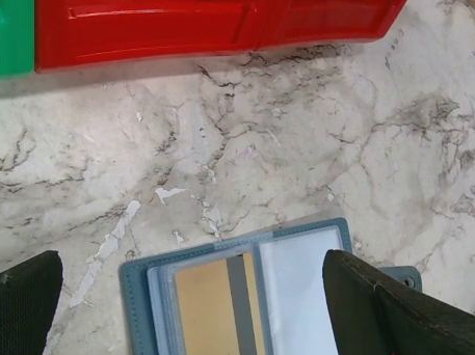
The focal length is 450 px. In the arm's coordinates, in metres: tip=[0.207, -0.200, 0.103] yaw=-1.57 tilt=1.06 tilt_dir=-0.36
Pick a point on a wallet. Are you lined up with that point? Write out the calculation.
Wallet: at (135, 344)
Spot straight below the gripper: (97, 252)
Error right in the picture ≈ 0.020 m
Error up in the picture ≈ -0.047 m
Picture right, in the arm's axes = (cos(yaw), sin(yaw)) = (cos(-1.57), sin(-1.57)) = (0.001, -1.000)
Picture up, in the arm's axes = (-sin(yaw), cos(yaw)) = (1.000, 0.001)
Move = error right · picture right + error up · picture up = 0.020 · (0.001, -1.000) + (-0.047) · (1.000, 0.001) = (-0.047, -0.020) m
Goal = tip + move = (0.207, -0.200) + (-0.047, -0.020) = (0.160, -0.220) m
Distance to move = √((-0.047)² + (-0.020)²) = 0.051 m
Lined up (within 0.02 m)? 0.051 ≥ 0.02, so no
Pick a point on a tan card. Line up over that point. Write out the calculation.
Tan card: at (216, 344)
Spot straight below the gripper: (97, 252)
Error right in the picture ≈ 0.065 m
Error up in the picture ≈ -0.051 m
Picture right, in the arm's axes = (cos(yaw), sin(yaw)) = (cos(-1.57), sin(-1.57)) = (0.001, -1.000)
Picture up, in the arm's axes = (-sin(yaw), cos(yaw)) = (1.000, 0.001)
Move = error right · picture right + error up · picture up = 0.065 · (0.001, -1.000) + (-0.051) · (1.000, 0.001) = (-0.051, -0.065) m
Goal = tip + move = (0.207, -0.200) + (-0.051, -0.065) = (0.156, -0.265) m
Distance to move = √((-0.051)² + (-0.065)²) = 0.083 m
Already lined up (within 0.02 m)? 0.083 ≥ 0.02, so no
